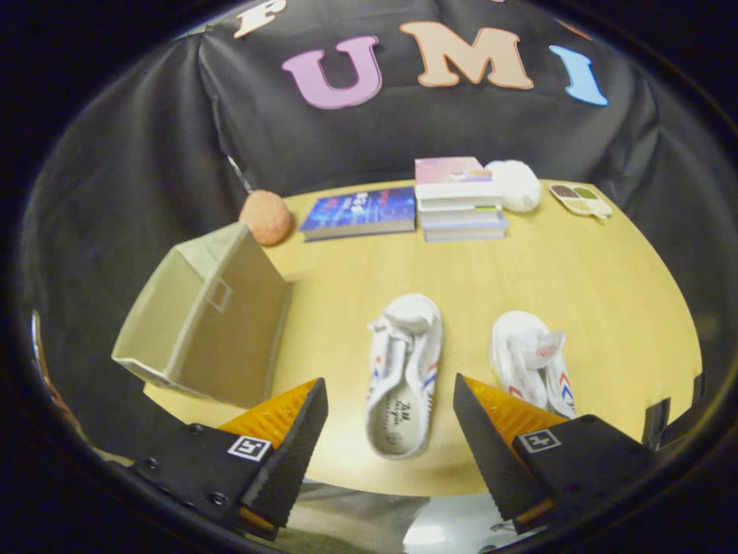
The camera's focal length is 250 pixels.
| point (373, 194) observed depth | 60 cm |
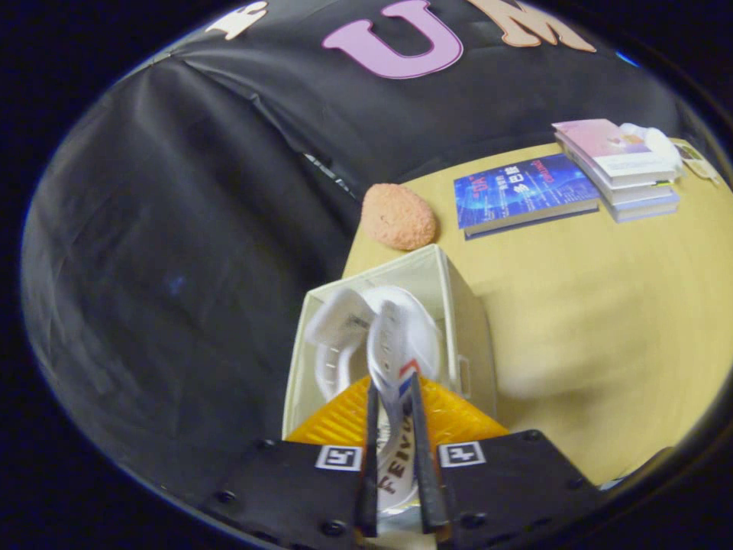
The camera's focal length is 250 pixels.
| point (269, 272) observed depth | 62 cm |
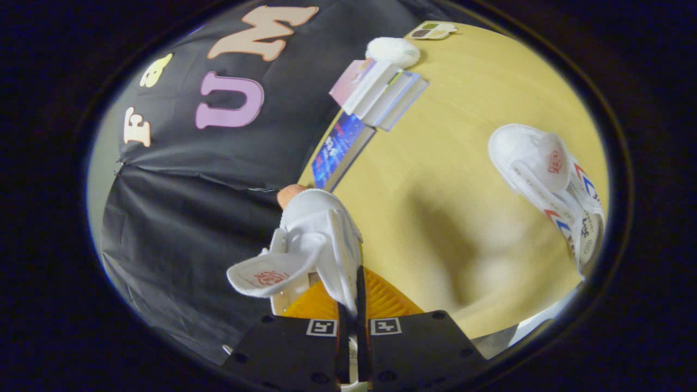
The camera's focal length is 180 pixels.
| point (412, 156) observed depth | 31 cm |
